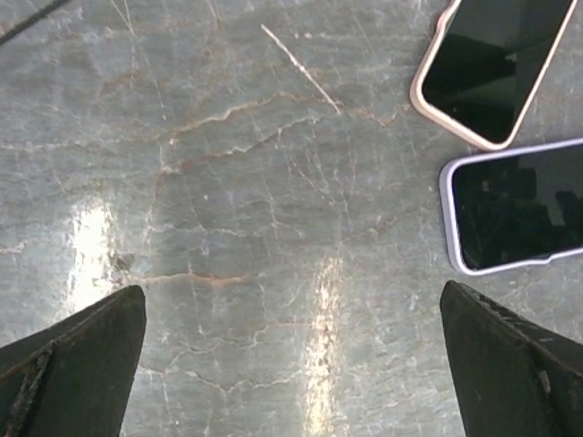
At what distance from the camera does the pink case at (503, 24) appear? Answer in a sentence.
Answer:
In this image, the depth of the pink case at (503, 24) is roughly 33.0 centimeters.
Please give distance of the lilac case at (545, 201) from the pink case at (503, 24). Answer in a sentence.
Answer:
The real-world distance between the lilac case at (545, 201) and the pink case at (503, 24) is approximately 11.7 centimeters.
Judge whether the lilac case at (545, 201) lies more than 20 centimeters away from the camera. Reply YES or NO.
Answer:
YES
Depth reading at the point at (196, 115)? Answer in a sentence.
Answer:
In this image, the depth of the point at (196, 115) is roughly 30.3 centimeters.
Camera distance of the point at (126, 259)? Answer in a sentence.
Answer:
In this image, the depth of the point at (126, 259) is roughly 29.6 centimeters.
So how much further back is the point at (232, 391) than the point at (114, 431), then? Answer in a sentence.
Answer:
Behind the point at (114, 431), at a greater camera distance, sits the point at (232, 391), by 18.5 centimeters.
Camera distance of the point at (395, 190)? Answer in a sentence.
Answer:
Seen from the camera, the point at (395, 190) lies at a depth of 32.9 centimeters.
Straight-line distance, the point at (241, 255) to the point at (232, 391)? Answer in a sentence.
Answer:
The real-world distance between the point at (241, 255) and the point at (232, 391) is approximately 8.3 centimeters.
